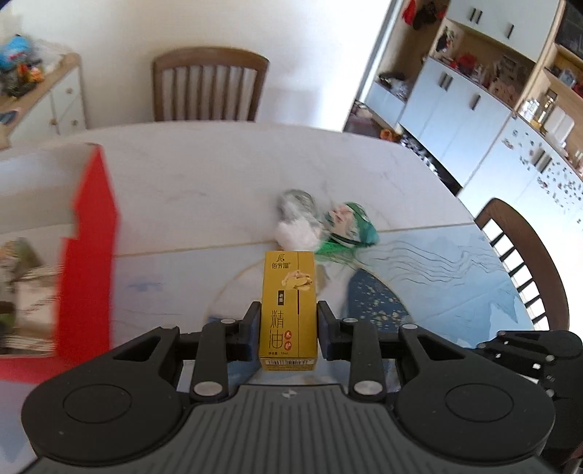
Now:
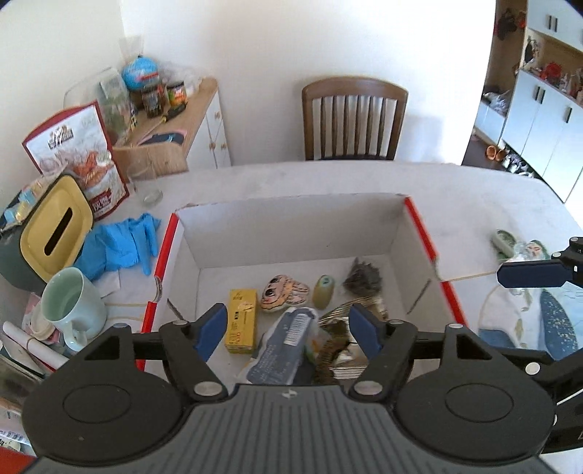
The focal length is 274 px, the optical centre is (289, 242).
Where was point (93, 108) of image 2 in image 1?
out of view
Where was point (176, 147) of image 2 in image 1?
[0, 126]
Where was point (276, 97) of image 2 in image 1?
[133, 70]
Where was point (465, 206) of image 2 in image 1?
[258, 164]
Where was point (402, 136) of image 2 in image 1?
[263, 108]
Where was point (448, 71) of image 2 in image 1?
[326, 42]
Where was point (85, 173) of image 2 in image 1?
out of view
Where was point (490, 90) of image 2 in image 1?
[393, 76]
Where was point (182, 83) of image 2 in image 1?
[40, 60]
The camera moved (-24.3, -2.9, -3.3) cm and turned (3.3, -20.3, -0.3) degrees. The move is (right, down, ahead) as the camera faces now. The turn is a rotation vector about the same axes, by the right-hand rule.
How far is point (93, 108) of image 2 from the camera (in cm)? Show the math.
Match in image 1: out of view, so can't triangulate
Depth ≈ 33.9 cm
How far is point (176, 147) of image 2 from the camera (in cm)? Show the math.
Match in image 1: (0, 126)
Lens distortion: too large to triangulate
Depth ≈ 52.3 cm
